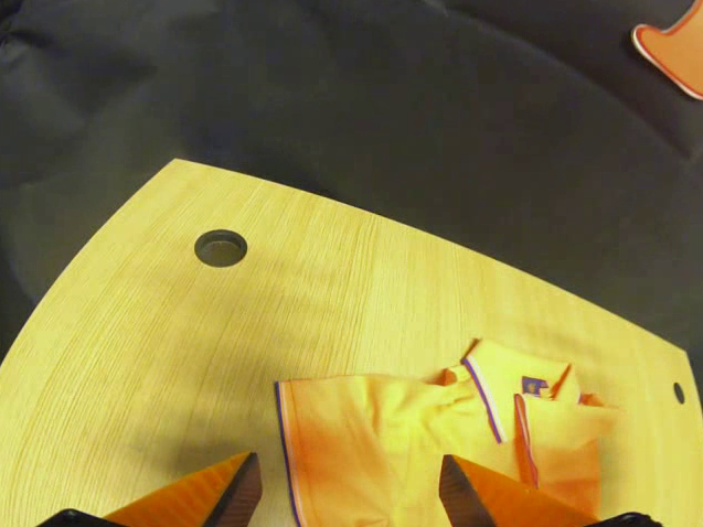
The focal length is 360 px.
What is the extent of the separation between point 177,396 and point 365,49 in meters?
0.40

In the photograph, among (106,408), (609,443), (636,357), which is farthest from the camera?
(636,357)

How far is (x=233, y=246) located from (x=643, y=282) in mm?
611

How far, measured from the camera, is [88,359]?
0.23 meters

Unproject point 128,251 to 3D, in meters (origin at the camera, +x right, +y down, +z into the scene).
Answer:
(-0.236, -0.023, 0.324)

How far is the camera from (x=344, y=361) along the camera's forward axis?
31.0cm

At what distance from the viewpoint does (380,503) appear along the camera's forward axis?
21.6cm

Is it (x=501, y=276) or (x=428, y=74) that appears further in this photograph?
(x=501, y=276)

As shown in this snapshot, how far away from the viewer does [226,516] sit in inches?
3.25

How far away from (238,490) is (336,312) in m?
0.25

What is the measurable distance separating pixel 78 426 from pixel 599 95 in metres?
0.58

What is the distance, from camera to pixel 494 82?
291 millimetres

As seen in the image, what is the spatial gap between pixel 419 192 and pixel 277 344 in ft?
0.90

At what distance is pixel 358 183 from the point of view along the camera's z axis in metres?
0.44

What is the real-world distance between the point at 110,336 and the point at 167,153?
308 mm

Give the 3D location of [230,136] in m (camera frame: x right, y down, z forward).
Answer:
(-0.153, -0.191, 0.410)

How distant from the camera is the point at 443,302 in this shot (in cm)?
40.3

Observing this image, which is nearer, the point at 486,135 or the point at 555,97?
the point at 555,97

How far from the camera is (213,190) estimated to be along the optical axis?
43.1cm

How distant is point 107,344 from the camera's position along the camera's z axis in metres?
0.25

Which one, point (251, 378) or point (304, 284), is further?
point (304, 284)

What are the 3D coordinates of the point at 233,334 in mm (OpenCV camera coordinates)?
(-106, 70, 297)

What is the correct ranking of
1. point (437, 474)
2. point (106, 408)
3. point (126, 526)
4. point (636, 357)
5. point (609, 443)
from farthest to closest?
point (636, 357) > point (609, 443) > point (437, 474) > point (106, 408) > point (126, 526)
